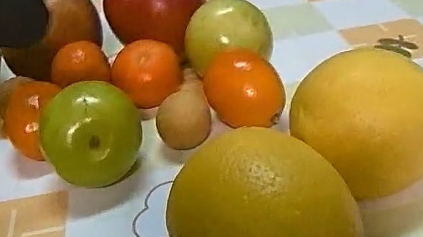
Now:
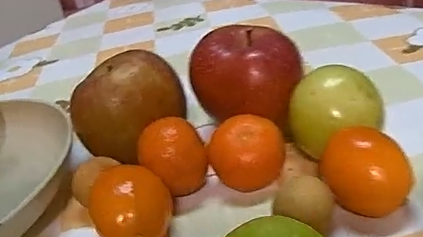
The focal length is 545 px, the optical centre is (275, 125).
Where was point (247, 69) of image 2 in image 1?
[151, 0]
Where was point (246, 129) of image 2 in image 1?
[144, 52]
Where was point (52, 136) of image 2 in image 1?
out of view
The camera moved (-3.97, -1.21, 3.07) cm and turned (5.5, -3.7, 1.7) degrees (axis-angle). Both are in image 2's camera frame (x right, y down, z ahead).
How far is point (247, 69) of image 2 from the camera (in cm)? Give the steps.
Match in image 1: (151, 0)
Lens distortion: too large to triangulate
Estimated depth ≈ 28.7 cm
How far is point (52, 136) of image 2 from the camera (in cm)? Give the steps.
Match in image 1: out of view, so can't triangulate
Estimated depth ≈ 32.4 cm
